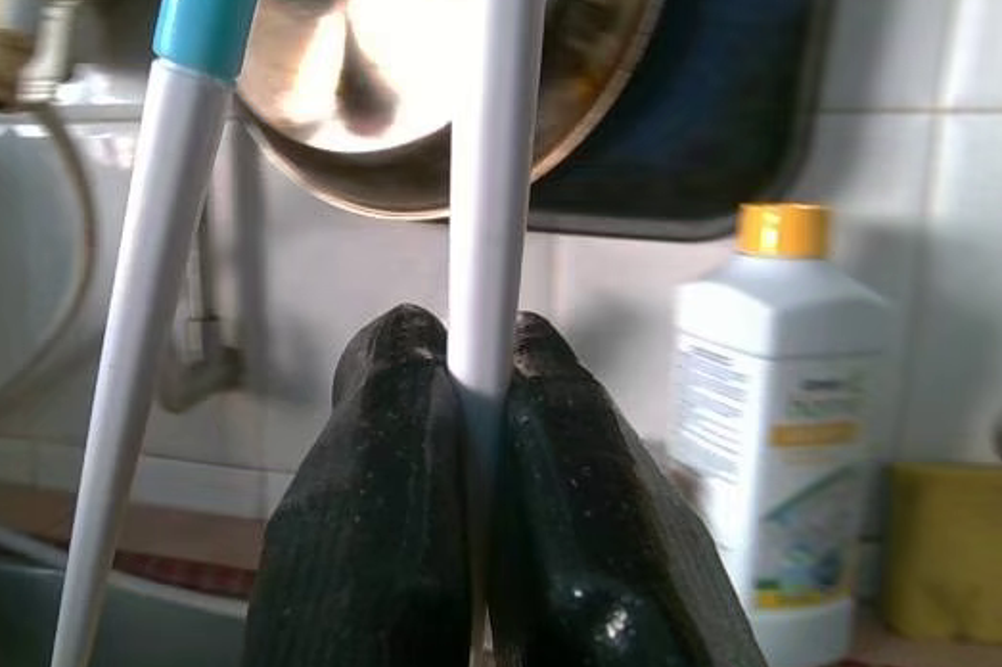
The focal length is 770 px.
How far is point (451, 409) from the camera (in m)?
0.076
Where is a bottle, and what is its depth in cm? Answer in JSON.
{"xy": [780, 336], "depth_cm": 33.4}
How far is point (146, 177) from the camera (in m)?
0.075
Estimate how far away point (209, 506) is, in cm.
53.9
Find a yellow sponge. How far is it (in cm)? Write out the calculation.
Position in the image: (947, 510)
Edge pixels: (943, 464), (943, 637)
Size in pixels = 637 − 464 = 173 px
Physical size ≈ 9.0 cm
Distance = focal length × physical size / size in pixels = 770 × 9.0 / 173 = 40.1 cm
